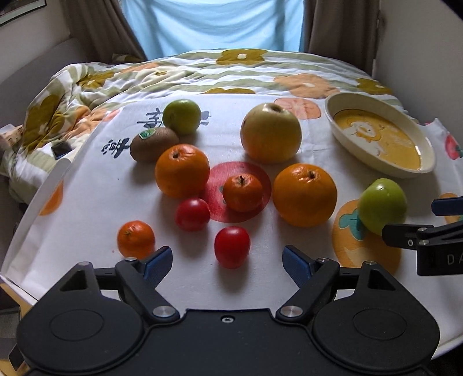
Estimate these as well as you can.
As the camera sees it, on which side, right or left, is the green apple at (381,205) free to be touched without a sideways swipe also catching the small red tomato at (232,243)?
=> right
Loading items starting from the right side of the image, is the green apple loaded after or before the small red tomato at (232,243)?
=> before
The bowl at (393,145) would fall on which page of a book spread, right or left, if the image is printed mirrored?
=> left
